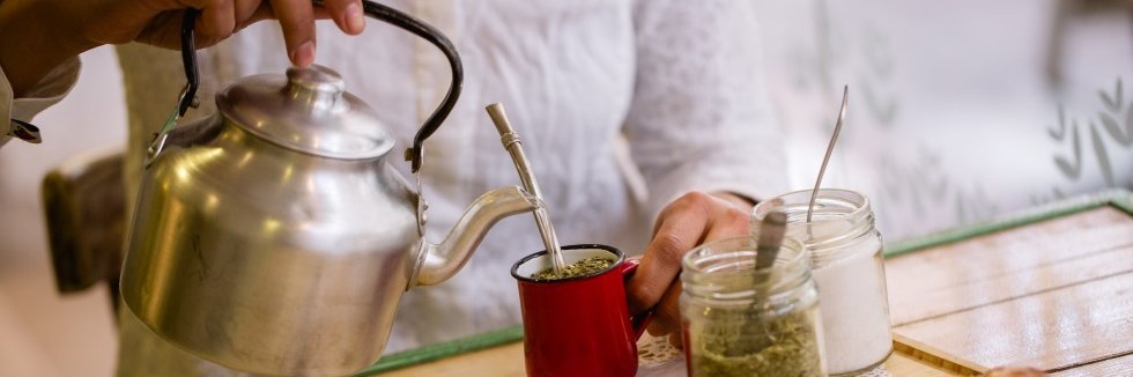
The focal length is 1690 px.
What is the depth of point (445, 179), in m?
1.604
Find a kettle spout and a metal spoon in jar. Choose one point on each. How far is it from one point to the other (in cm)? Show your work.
Kettle spout: at (468, 235), depth: about 113.0 cm
Metal spoon in jar: at (829, 150), depth: about 117.4 cm
Offset in the image plane: about 25.4 cm
Depth offset = 117.4 - 113.0 = 4.4 cm
Distance = sqrt(offset in the image plane^2 + depth offset^2) = sqrt(25.4^2 + 4.4^2) = 25.8 cm
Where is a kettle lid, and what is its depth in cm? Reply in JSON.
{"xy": [306, 113], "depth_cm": 104.5}
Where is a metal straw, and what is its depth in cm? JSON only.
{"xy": [527, 182], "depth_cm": 114.0}
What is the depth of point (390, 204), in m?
1.070
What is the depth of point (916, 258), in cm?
143.6
